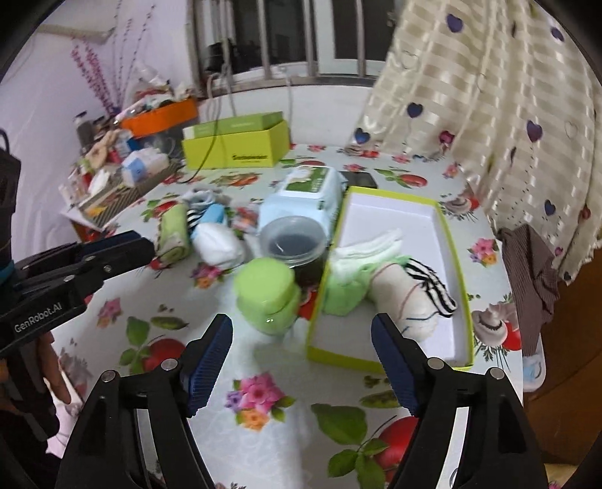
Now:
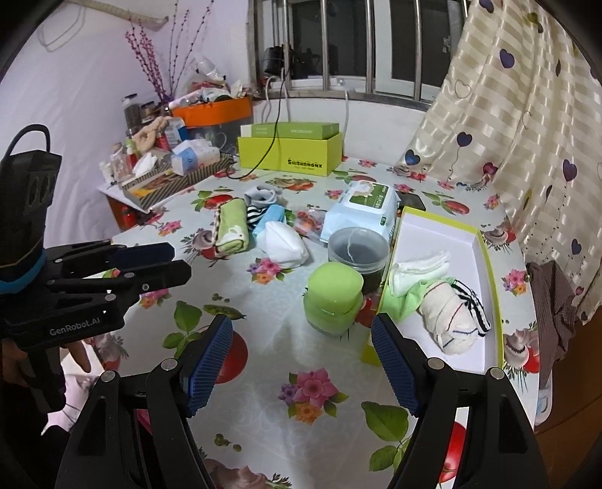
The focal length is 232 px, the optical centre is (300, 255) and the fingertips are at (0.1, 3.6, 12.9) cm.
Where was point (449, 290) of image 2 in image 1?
[398, 272]
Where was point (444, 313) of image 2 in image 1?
[394, 299]
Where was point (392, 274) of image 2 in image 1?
[333, 261]
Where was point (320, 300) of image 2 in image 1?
[249, 300]
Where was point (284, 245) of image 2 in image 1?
[215, 246]
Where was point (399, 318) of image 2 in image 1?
[345, 309]
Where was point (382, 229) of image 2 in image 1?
[319, 214]
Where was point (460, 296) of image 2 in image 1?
[415, 276]
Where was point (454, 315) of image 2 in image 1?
[406, 300]
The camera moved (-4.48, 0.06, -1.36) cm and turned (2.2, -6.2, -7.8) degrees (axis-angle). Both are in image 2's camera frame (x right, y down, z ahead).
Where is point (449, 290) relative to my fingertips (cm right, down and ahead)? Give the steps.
In image 1: (398, 272)
Lens distortion: too large to triangulate
Depth by eye ≈ 20.1 cm
Right of the camera ≈ 15.3 cm
Down from the camera ≈ 3.5 cm
From the fingertips = (right, down, depth) - fingertips = (15.3, 3.5, 20.1) - (0.1, 3.6, 12.9) = (15.2, -0.1, 7.2) cm
Between the fingers? no
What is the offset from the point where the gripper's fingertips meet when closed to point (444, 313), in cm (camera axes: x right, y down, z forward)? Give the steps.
In image 1: (394, 299)
Lens distortion: too large to triangulate
Depth by eye ≈ 18.8 cm
Right of the camera ≈ 13.9 cm
Down from the camera ≈ 5.6 cm
From the fingertips = (right, down, depth) - fingertips = (13.9, 5.6, 18.8) - (0.1, 3.6, 12.9) = (13.8, 2.0, 5.9) cm
Between the fingers? no
